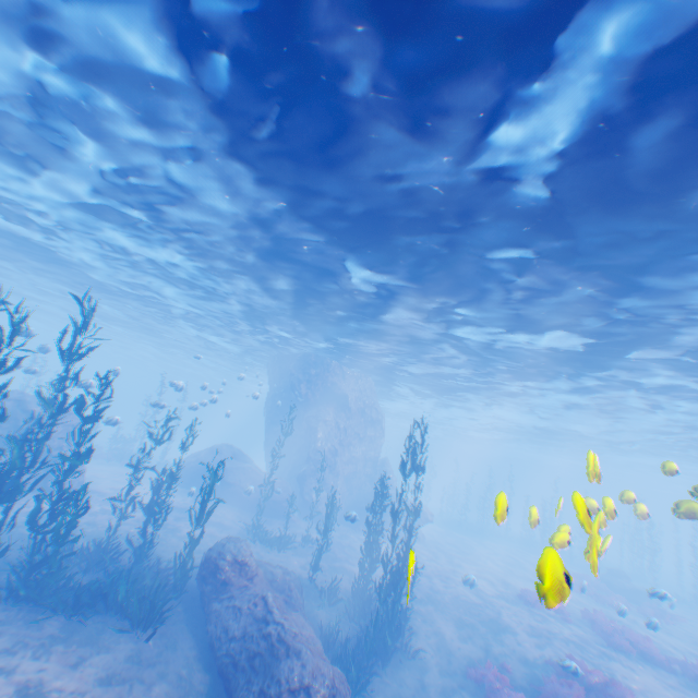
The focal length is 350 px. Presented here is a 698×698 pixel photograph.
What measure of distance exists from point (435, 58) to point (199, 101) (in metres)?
5.65

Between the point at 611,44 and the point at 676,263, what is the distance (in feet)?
23.0

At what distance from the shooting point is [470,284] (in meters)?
13.4

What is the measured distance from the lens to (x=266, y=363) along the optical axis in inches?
1375

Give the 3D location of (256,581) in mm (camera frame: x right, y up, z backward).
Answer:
(-3158, -7980, -11961)

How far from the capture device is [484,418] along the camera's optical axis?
1585 inches

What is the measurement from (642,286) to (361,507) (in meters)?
24.3

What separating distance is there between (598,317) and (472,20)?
11.7 meters

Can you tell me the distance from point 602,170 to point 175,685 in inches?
597

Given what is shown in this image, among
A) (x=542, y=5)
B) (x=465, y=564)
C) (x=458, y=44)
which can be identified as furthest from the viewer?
(x=465, y=564)

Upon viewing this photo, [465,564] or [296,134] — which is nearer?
[296,134]

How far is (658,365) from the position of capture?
645 inches

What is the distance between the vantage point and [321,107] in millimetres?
7828

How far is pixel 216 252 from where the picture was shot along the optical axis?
15.9 m

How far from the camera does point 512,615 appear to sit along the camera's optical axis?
17000 millimetres

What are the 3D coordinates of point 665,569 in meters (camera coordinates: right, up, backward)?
(46.27, -32.25, -50.97)

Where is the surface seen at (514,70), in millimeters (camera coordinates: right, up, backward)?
(2959, 4990, -6250)

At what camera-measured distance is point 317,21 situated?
624 cm

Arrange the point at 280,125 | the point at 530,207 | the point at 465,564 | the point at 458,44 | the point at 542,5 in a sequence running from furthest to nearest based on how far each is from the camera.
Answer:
the point at 465,564
the point at 530,207
the point at 280,125
the point at 458,44
the point at 542,5

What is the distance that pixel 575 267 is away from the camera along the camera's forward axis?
11.0m

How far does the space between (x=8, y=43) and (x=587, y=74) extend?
12.5 m

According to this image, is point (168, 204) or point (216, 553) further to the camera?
point (168, 204)
